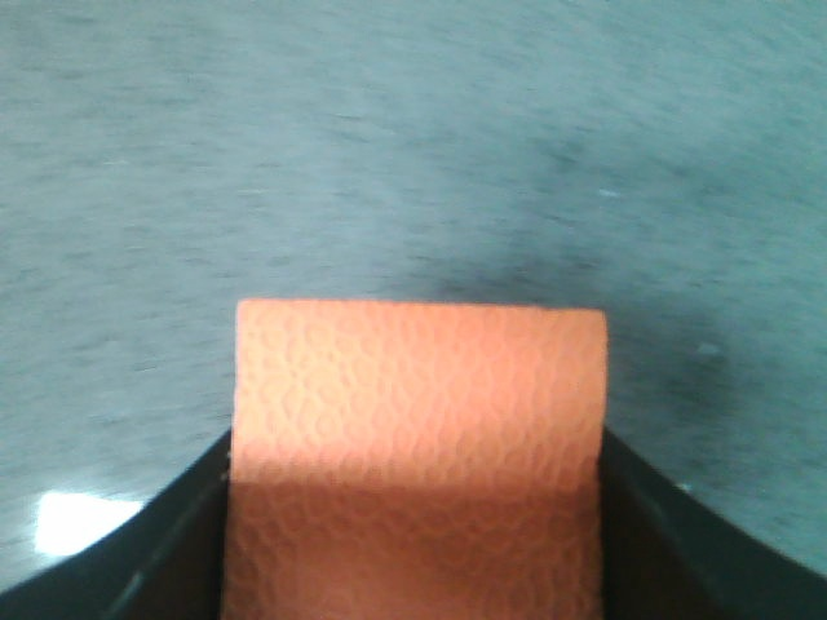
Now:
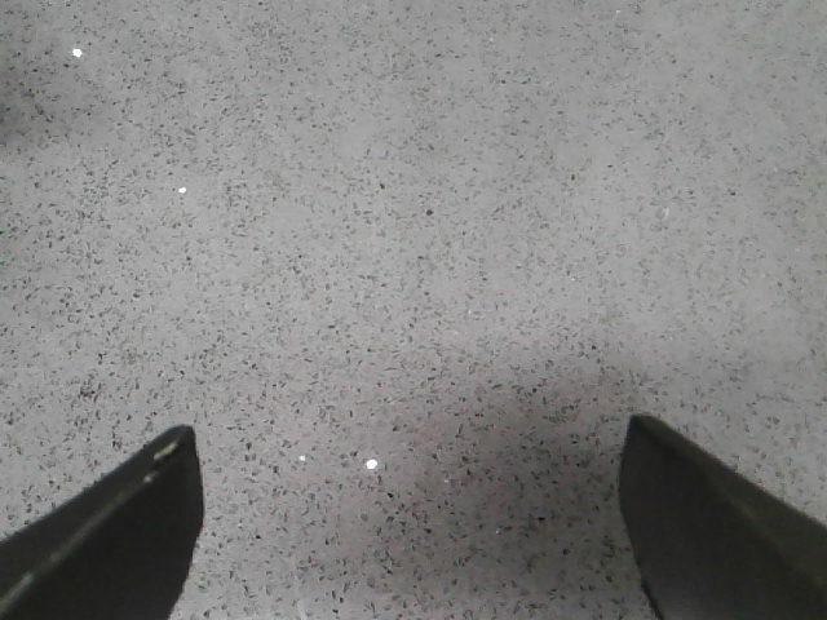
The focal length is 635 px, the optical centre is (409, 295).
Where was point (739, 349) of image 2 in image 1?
out of view
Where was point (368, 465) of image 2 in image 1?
out of view
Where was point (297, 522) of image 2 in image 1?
out of view
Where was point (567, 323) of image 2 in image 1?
out of view
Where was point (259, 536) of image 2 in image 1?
out of view
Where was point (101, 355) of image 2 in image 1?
out of view
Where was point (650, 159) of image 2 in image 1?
out of view
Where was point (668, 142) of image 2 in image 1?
out of view
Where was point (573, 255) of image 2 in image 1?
out of view
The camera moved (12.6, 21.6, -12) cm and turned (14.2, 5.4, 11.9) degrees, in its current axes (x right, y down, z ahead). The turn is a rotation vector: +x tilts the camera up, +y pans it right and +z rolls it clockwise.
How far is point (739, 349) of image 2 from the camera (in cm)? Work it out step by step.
Same point in image 1: out of view, so can't triangulate
Estimated depth ≈ 28.4 cm
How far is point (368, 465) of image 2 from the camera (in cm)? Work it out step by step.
Same point in image 1: out of view, so can't triangulate
Estimated depth ≈ 26.0 cm
